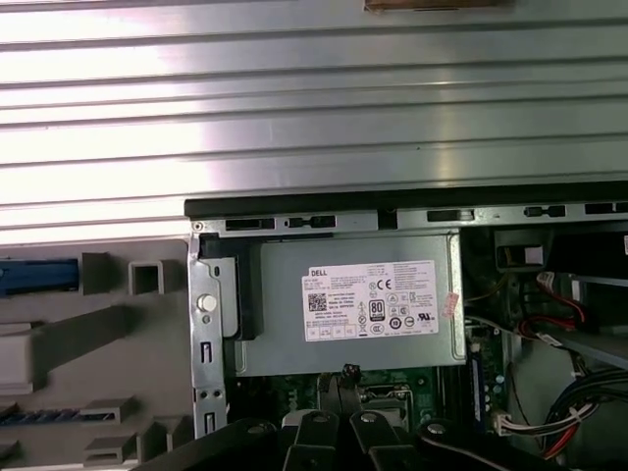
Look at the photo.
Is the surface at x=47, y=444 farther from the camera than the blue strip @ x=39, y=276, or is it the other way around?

The surface at x=47, y=444 is the more distant one.

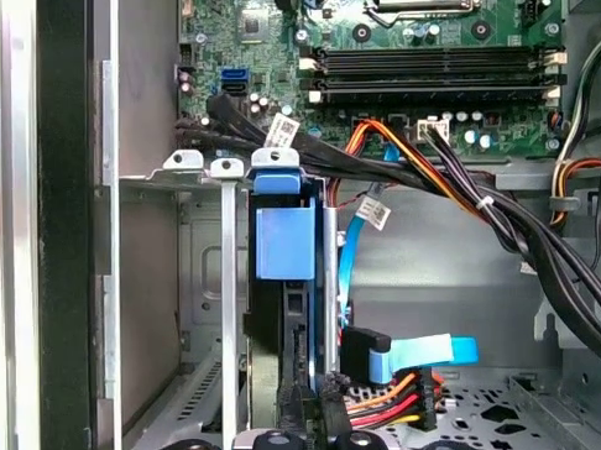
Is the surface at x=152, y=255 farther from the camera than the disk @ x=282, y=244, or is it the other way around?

The surface at x=152, y=255 is the more distant one.

